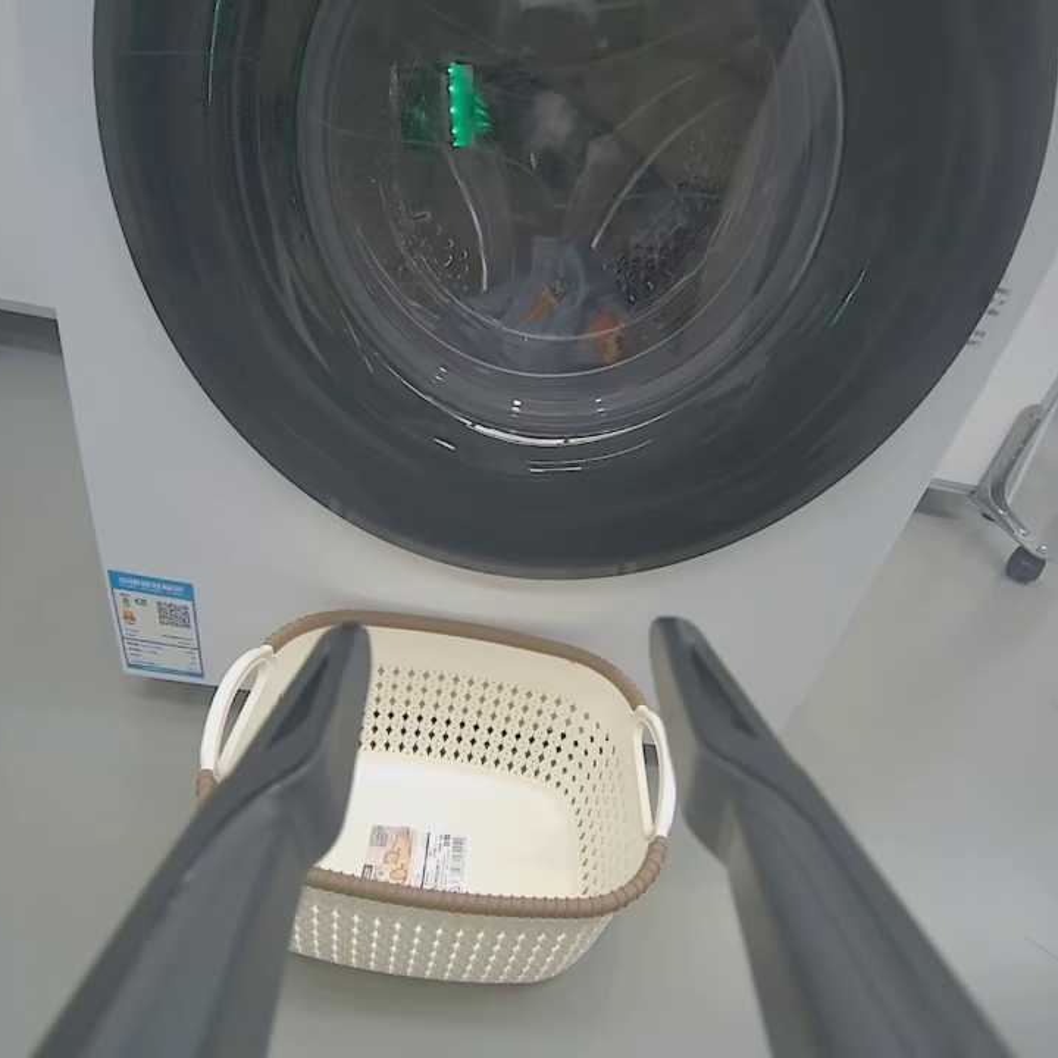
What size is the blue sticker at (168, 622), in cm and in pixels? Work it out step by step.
Physical size ≈ 6.4 cm
Endpoints: (117, 628), (198, 620)
Size in pixels = √((198 − 117)² + (628 − 620)²) = 81 px
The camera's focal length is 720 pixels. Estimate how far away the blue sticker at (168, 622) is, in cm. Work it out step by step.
Depth = focal length × physical size ÷ size in pixels = 720 × 6.4 ÷ 81 = 56.9 cm
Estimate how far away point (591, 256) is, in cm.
42.7
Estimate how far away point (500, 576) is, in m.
0.510
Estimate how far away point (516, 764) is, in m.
0.568
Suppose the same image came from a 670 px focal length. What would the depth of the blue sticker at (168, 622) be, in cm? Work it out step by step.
Depth = focal length × physical size ÷ size in pixels = 670 × 6.4 ÷ 81 = 52.9 cm
